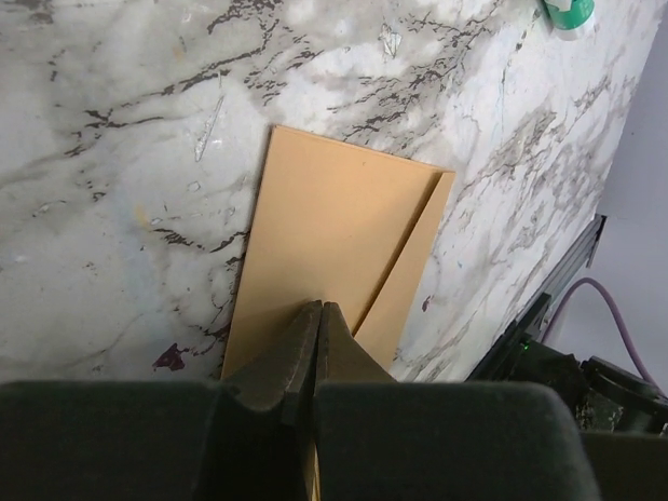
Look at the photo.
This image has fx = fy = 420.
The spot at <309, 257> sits 14.1 centimeters from the camera.
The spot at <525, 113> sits 24.7 centimeters from the camera.
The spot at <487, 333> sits 35.9 centimeters from the camera.
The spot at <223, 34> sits 9.3 centimeters from the camera.
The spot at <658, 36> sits 48.0 centimeters from the camera.
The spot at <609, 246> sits 62.6 centimeters from the camera.
